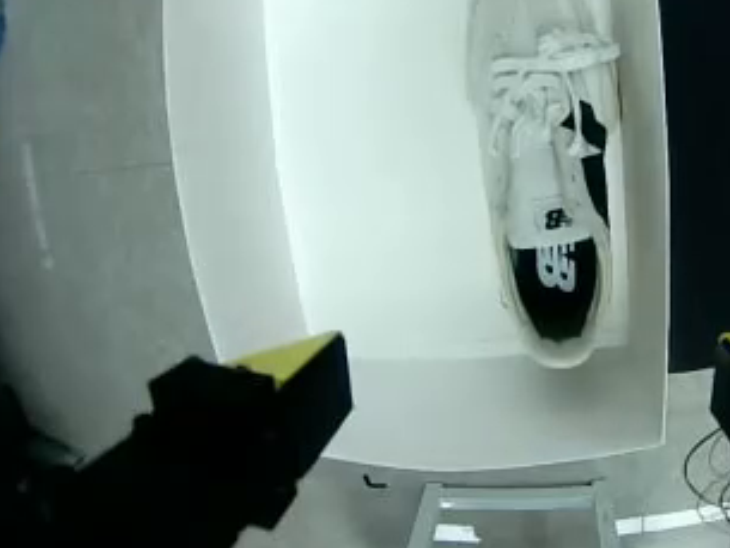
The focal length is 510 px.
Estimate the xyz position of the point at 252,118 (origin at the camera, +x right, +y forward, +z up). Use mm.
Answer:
(-99, 405, 123)

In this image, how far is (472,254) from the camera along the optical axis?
0.413 meters

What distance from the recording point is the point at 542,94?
0.940 feet

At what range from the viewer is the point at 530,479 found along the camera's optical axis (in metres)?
1.405

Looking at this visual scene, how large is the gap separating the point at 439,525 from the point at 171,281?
1109mm

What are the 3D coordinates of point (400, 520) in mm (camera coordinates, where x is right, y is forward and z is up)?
(64, 1693, -900)

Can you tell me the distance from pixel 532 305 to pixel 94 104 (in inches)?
65.61

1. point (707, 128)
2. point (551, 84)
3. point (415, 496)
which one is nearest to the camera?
point (551, 84)

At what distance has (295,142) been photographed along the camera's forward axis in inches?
16.95

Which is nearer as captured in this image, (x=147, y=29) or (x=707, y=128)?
(x=707, y=128)

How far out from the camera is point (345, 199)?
0.432 m

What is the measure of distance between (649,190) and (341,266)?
0.274 meters

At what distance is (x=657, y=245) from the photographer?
0.257 m

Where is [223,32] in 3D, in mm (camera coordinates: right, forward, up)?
(-122, 354, 176)

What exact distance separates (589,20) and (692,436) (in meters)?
1.360

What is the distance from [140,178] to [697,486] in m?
1.987

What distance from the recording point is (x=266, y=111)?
1.391 feet

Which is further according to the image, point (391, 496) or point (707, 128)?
point (391, 496)

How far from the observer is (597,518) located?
1.177 metres

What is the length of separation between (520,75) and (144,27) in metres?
1.451

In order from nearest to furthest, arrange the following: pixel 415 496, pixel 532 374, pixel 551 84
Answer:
pixel 551 84 → pixel 532 374 → pixel 415 496

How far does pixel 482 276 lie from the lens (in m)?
0.417

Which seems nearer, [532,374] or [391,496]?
[532,374]
